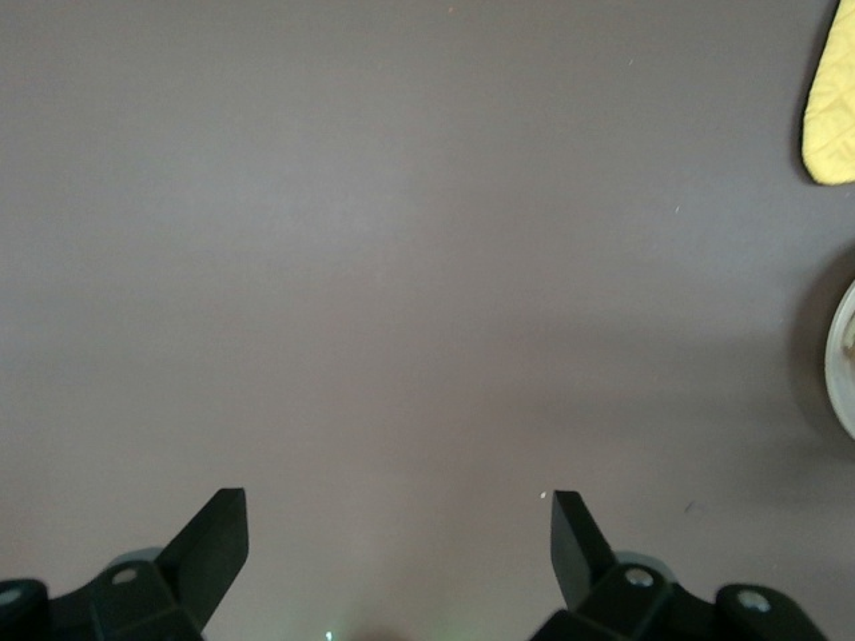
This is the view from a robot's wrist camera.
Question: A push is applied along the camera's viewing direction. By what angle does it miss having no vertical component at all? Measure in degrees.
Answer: 82°

